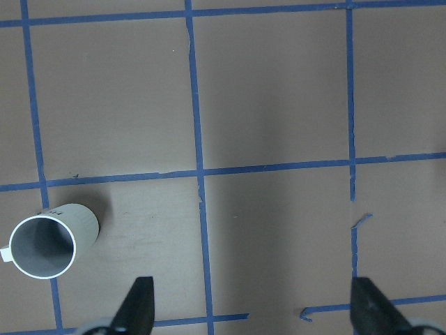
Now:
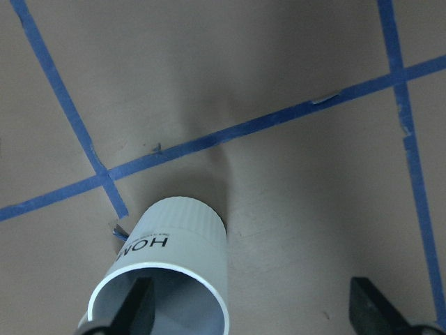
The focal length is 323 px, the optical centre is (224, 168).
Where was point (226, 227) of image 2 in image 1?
[99, 227]
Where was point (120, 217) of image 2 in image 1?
[43, 208]
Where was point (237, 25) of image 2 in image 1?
[130, 131]
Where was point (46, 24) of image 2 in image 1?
[42, 105]
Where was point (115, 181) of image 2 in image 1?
[47, 187]
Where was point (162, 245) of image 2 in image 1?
[58, 214]
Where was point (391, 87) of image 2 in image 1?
[194, 177]
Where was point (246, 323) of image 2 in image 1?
[95, 293]
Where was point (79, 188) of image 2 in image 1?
[27, 186]
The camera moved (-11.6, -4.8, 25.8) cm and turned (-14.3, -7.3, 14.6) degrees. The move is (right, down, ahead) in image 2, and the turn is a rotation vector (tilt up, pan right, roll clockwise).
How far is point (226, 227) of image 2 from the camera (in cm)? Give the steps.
In image 1: (99, 227)
Lens distortion: small
Corrected for the turn = (99, 227) rotated by (14.3, 7.3, -14.6) degrees = (154, 169)
Parallax in x = 154 - 226 = -72 px
Pixels from centre = 154 - 224 = -70 px
Depth = (focal length * move right - pixels from centre * move ahead) / parallax = (323 * (-11.6) - (-70) * 25.8) / (-72) = (-3746.8 - (-1806)) / (-72) = -1940.8 / (-72) = 27.0 cm
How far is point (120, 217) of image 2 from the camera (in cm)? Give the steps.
In image 1: (43, 208)
Lens distortion: small
Corrected for the turn = (43, 208) rotated by (14.3, 7.3, -14.6) degrees = (100, 164)
Parallax in y = 164 - 217 = -53 px
Pixels from centre = 164 - 168 = -4 px
Depth = (focal length * move down - pixels from centre * move ahead) / parallax = (323 * (-4.8) - (-4) * 25.8) / (-53) = (-1550.4 - (-103.2)) / (-53) = -1447.2 / (-53) = 27.3 cm
